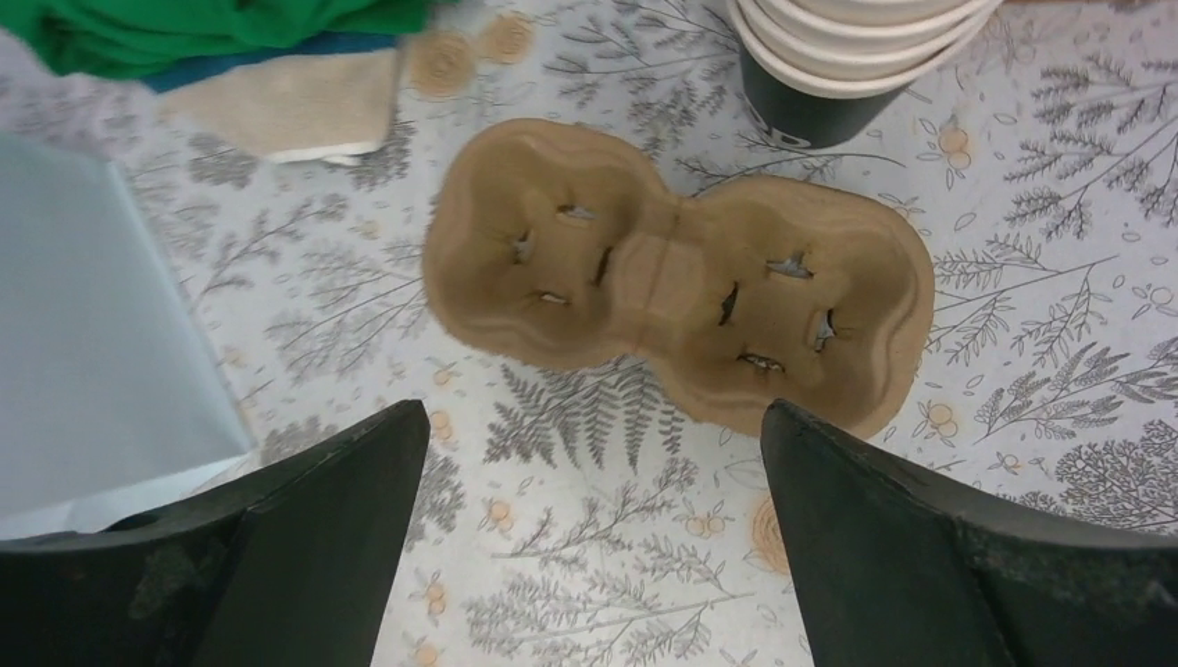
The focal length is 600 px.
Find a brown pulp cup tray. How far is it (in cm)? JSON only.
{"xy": [755, 284], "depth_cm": 28.6}
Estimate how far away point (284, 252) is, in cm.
35.7
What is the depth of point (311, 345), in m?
0.352
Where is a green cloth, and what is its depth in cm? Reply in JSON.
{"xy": [104, 38], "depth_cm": 31.9}
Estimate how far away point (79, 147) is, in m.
0.388
